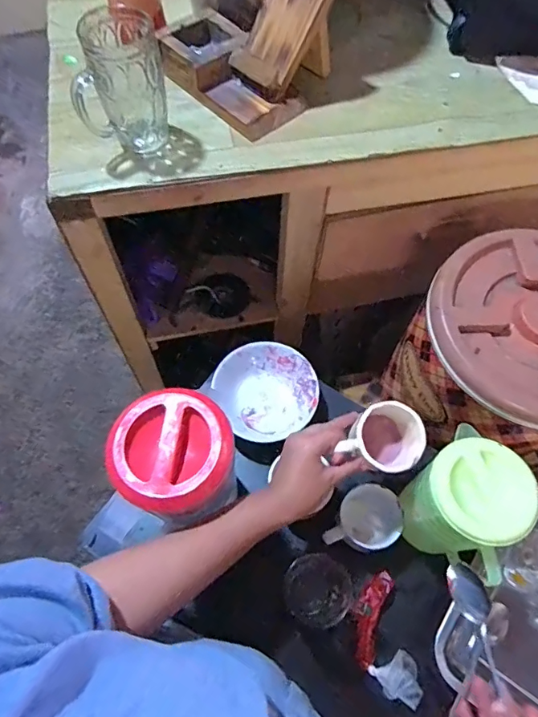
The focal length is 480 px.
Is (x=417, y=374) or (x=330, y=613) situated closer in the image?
(x=330, y=613)

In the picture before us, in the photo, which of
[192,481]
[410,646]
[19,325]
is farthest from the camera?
[19,325]

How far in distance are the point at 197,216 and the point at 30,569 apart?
576 millimetres

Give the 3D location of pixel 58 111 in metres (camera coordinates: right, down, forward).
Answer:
(-0.274, -0.322, 0.619)

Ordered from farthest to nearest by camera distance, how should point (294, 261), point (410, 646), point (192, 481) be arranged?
1. point (294, 261)
2. point (410, 646)
3. point (192, 481)

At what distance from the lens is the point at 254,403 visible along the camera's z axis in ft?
2.434

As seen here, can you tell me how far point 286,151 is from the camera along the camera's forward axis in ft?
1.913

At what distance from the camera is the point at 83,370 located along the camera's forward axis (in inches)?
62.53

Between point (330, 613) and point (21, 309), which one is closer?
point (330, 613)

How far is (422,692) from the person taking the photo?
55.9cm

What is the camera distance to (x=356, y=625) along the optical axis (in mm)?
601

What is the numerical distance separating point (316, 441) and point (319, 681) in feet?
0.984

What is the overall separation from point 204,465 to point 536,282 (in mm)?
486

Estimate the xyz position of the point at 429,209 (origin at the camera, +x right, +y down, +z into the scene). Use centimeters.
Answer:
(23.4, -21.7, 69.5)

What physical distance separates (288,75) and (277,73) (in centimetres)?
1.8

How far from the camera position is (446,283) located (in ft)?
2.002

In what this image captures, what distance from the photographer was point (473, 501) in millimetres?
491

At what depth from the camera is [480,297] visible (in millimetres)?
614

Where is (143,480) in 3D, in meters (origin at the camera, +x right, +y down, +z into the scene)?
(-0.124, 0.121, 0.472)

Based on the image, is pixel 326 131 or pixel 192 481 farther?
pixel 326 131

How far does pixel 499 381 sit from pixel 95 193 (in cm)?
52.3

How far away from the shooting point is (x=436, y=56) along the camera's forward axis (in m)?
0.684

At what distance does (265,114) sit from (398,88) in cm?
19.3
